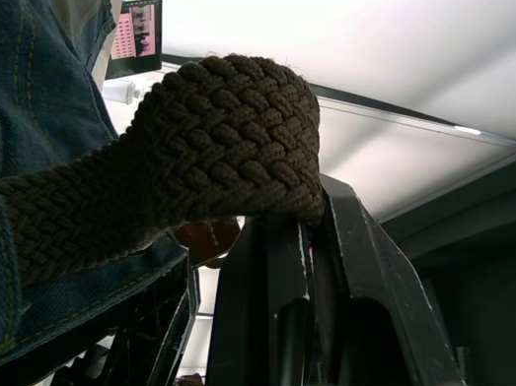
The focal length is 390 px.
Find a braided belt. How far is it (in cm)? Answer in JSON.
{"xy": [191, 162], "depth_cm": 7.0}
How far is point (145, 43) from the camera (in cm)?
98.2
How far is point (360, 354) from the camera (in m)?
0.06
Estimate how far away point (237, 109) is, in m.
0.07
